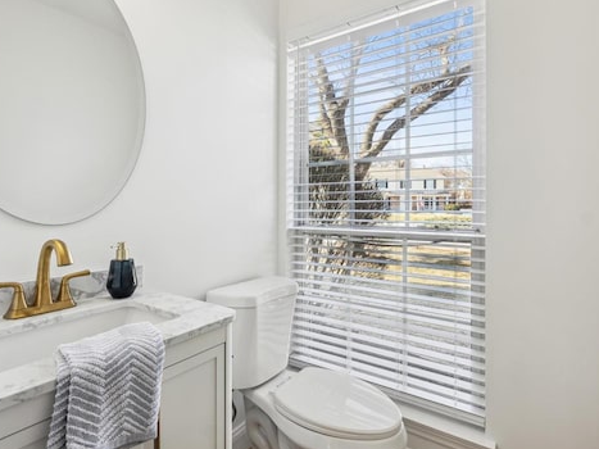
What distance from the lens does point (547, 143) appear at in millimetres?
1334

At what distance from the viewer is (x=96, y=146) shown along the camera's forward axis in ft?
3.85

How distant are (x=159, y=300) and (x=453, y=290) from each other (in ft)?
3.83

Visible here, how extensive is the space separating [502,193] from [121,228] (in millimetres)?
1409

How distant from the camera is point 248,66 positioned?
5.76 feet

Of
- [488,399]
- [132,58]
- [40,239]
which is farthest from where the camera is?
[488,399]

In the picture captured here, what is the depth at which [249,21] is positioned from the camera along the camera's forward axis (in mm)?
1759

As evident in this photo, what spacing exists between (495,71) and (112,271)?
1.56 m

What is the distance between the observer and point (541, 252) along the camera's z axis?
1.36 m

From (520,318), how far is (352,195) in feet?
2.80

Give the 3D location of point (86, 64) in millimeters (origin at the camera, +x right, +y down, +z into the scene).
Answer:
(-692, -520, 1142)

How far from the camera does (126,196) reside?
49.5 inches

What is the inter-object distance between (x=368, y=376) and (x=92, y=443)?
1.35 metres

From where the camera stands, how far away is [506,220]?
4.68ft

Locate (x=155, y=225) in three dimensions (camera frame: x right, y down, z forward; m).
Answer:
(-0.54, 0.00, 1.36)

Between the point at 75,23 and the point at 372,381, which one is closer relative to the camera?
the point at 75,23

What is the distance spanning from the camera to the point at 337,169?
187 cm

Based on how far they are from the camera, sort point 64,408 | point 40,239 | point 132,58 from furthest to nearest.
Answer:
1. point 132,58
2. point 40,239
3. point 64,408

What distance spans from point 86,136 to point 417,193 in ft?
4.31

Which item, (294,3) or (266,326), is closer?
(266,326)

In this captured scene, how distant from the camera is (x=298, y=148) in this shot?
1.99m

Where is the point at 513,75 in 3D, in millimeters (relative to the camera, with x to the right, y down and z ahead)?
(804, -566, 1379)
